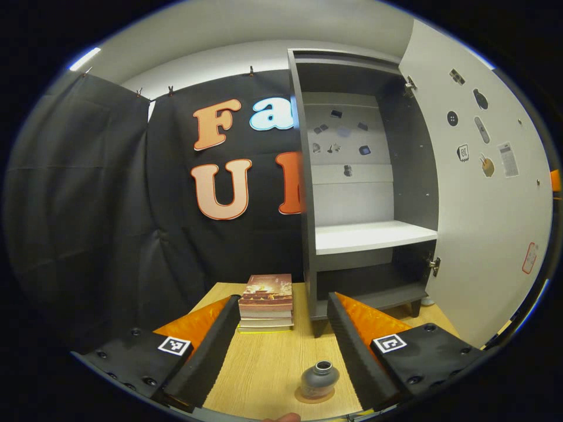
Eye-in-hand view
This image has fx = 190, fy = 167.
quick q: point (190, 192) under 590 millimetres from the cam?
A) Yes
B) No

B)

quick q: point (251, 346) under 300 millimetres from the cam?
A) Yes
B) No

B)

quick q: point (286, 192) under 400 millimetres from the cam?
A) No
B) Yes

A)

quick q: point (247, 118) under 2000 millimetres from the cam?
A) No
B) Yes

B)

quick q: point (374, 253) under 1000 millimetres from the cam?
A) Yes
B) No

A)

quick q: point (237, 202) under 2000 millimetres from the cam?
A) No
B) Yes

B)

